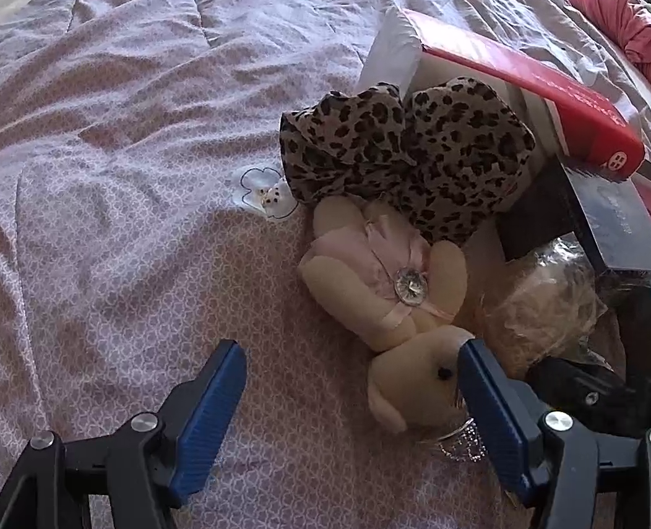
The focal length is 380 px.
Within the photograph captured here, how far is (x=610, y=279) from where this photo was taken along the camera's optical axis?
0.14 metres

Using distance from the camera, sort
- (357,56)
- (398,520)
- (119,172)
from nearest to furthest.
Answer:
(398,520) < (119,172) < (357,56)

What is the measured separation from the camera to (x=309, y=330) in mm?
148

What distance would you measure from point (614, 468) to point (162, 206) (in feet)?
0.57

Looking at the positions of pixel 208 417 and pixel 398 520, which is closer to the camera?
pixel 208 417

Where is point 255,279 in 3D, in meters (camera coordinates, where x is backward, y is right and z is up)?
(-0.150, -0.028, -0.006)

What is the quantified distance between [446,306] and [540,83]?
0.418 ft

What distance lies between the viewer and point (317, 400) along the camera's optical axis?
0.444ft

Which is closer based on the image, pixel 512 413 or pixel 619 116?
pixel 512 413

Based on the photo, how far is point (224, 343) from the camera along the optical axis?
0.11 meters

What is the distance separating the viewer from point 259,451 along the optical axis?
0.12 meters

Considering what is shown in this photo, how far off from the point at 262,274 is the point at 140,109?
0.12 m

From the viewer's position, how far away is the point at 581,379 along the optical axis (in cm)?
11.6

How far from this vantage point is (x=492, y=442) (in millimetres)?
78

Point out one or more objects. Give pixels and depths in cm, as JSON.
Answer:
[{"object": "plush toy", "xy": [396, 309], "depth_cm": 13.6}]

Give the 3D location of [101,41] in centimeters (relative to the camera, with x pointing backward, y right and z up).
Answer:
(-18.7, -15.2, 14.3)

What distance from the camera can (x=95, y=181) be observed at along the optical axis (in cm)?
14.7

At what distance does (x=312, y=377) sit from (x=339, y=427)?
22mm
